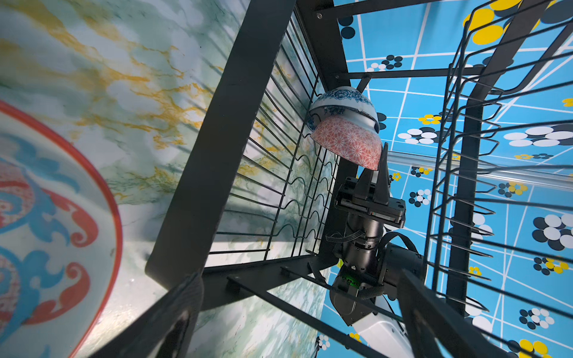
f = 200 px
Compared with the jaws, the blue-and-white bowl @ (341, 99) is off to the right.
The remaining forward travel before the fingers are even with the coral-patterned bowl @ (347, 144) is 201 mm.
The blue-and-white bowl @ (341, 99) appears at a camera distance of 296 mm.
In the left-right direction, the coral-patterned bowl @ (347, 144) is displaced from the claw by 72 mm right.
Relative to where the jaws point in the wrist view, the blue-and-white bowl @ (341, 99) is 40 mm up.
